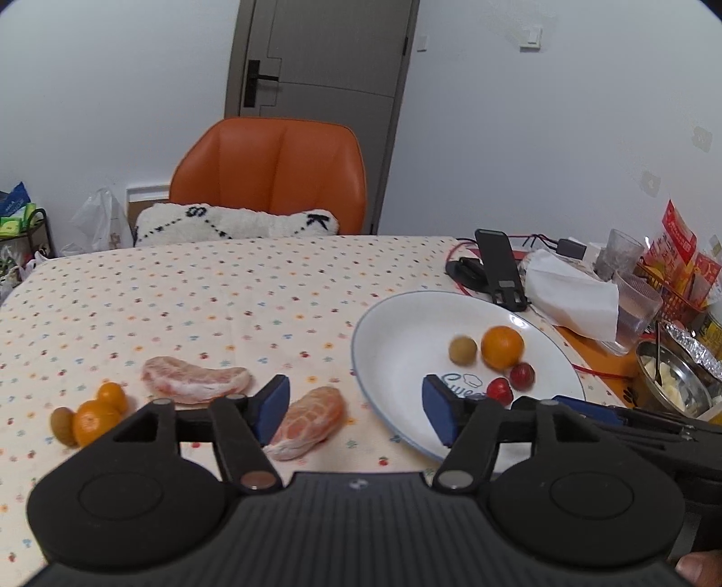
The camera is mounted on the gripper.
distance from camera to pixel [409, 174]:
158 cm.
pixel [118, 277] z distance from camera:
34 cm.
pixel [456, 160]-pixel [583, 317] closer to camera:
Pixel [583, 317].
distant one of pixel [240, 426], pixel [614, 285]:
Pixel [614, 285].
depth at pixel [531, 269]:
42 cm.
